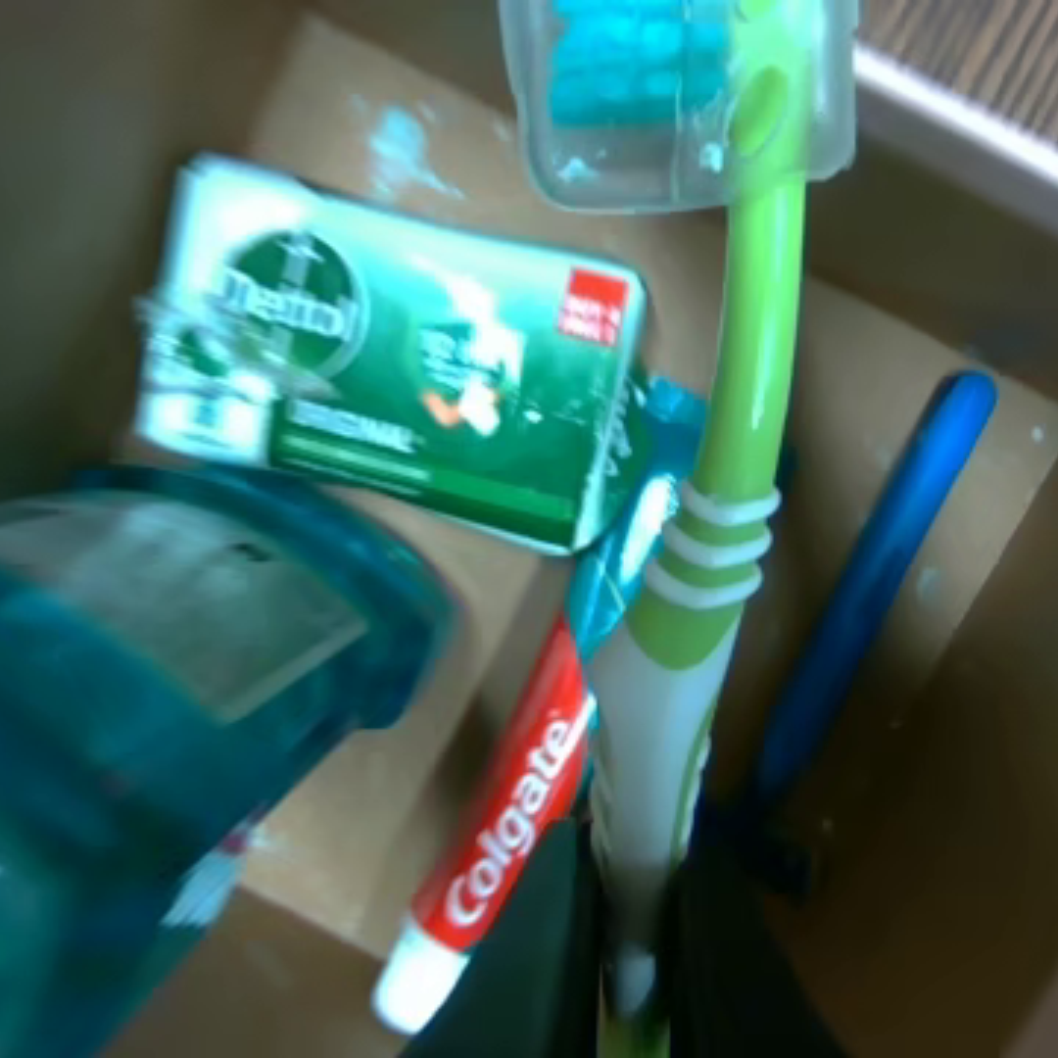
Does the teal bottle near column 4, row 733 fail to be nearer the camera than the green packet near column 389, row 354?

no

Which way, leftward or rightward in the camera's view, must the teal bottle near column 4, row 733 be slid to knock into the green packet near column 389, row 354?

rightward

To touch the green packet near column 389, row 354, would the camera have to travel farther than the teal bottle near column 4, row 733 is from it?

yes

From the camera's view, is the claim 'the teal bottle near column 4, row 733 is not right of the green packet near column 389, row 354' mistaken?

no

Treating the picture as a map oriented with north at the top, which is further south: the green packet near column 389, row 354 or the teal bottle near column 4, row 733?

the teal bottle

